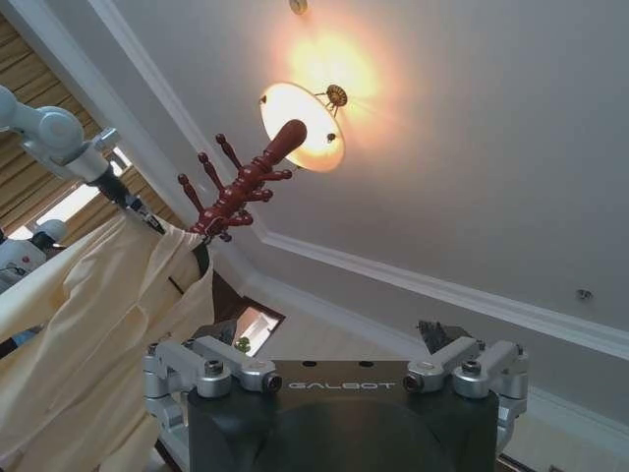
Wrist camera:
Comparing pixel (85, 32) and pixel (475, 206), the more distant object is pixel (85, 32).
The photo places pixel (248, 132) at a depth of 3.18 meters.
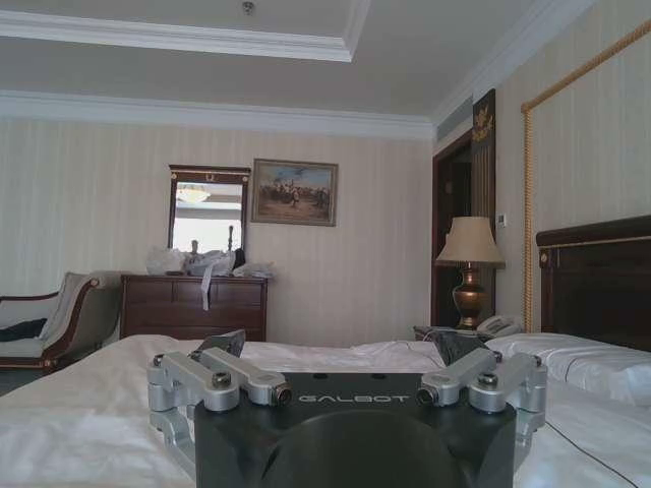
Comparing pixel (26, 312) and pixel (558, 134), the more distant object is pixel (26, 312).
The photo places pixel (84, 256) at a depth of 3.63 meters.
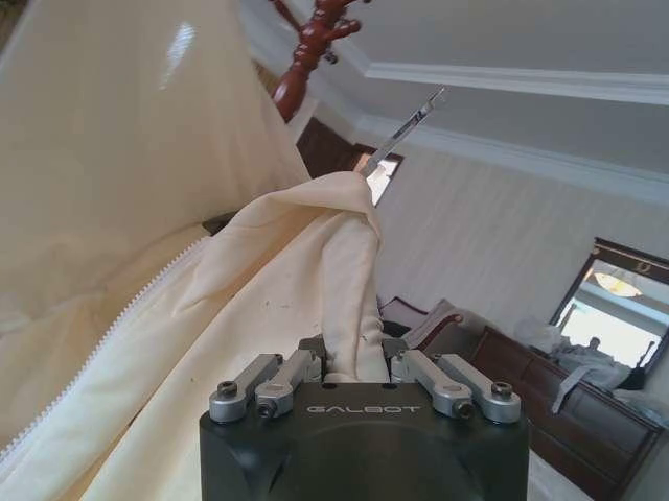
Comparing pixel (518, 69) and pixel (633, 64), the more distant object is pixel (518, 69).
The photo places pixel (516, 194) at a depth of 3.83 meters.
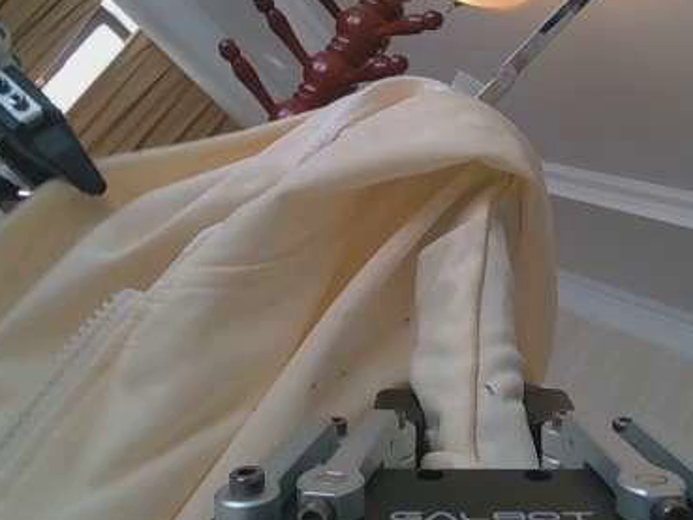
Comparing pixel (121, 47) and pixel (678, 181), the more distant object is pixel (121, 47).
The photo places pixel (601, 198) at a depth of 3.36 meters.
